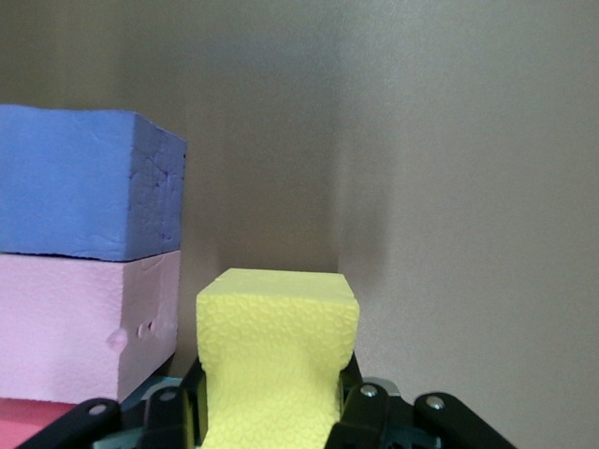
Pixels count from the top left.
12 cm: is the purple block at (84,182) farther than that from the camera?

yes

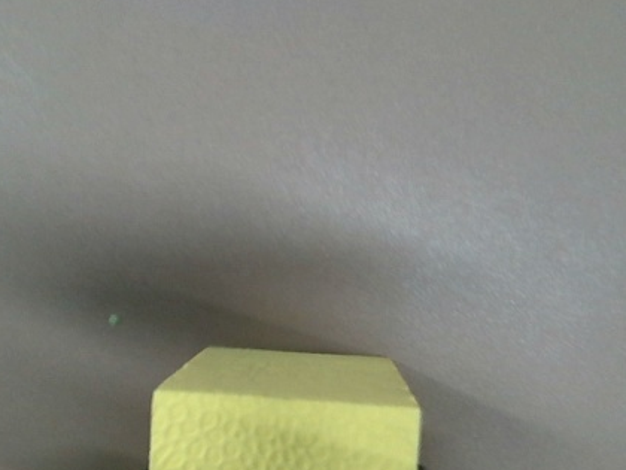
8 cm: is the surface at (541,217) farther than that from the camera?

yes

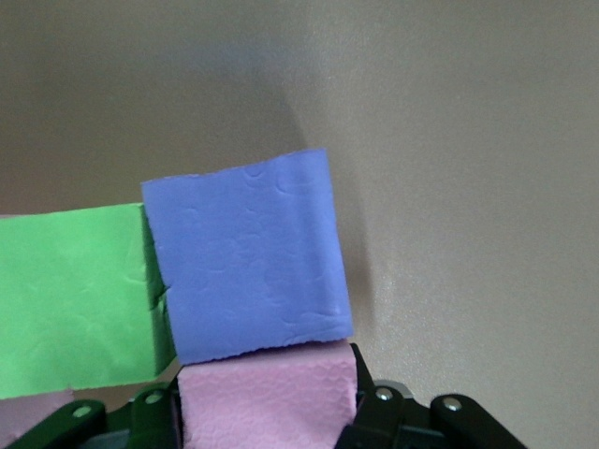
5 cm: is the green block at (76,299) farther than that from the camera?

yes

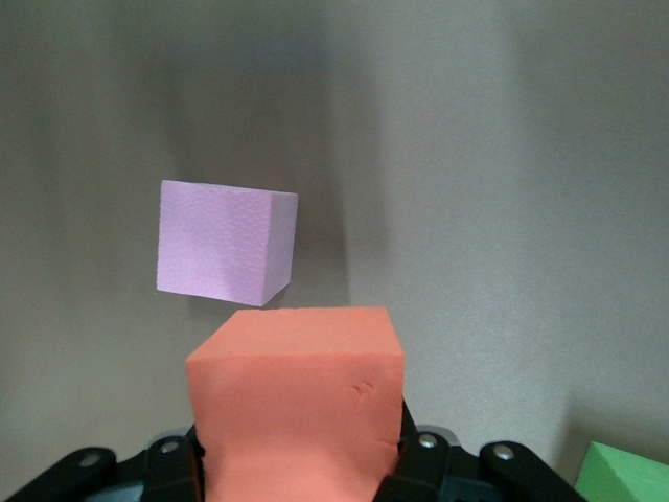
19 cm: is the surface at (220,382) farther than that from the camera?

no

